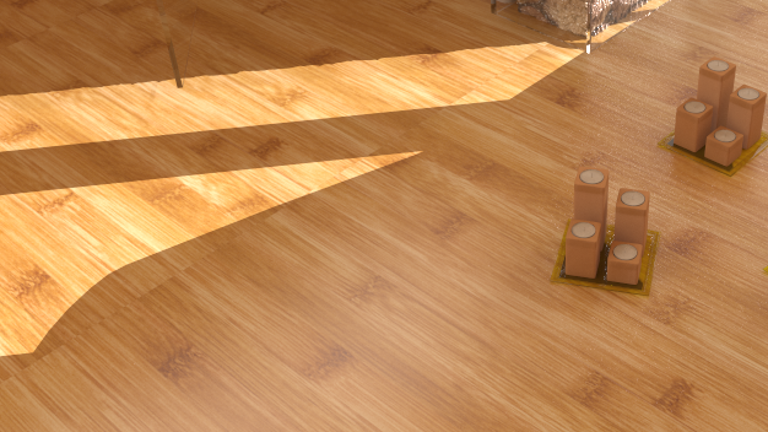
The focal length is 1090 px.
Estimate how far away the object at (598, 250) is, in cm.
155.6
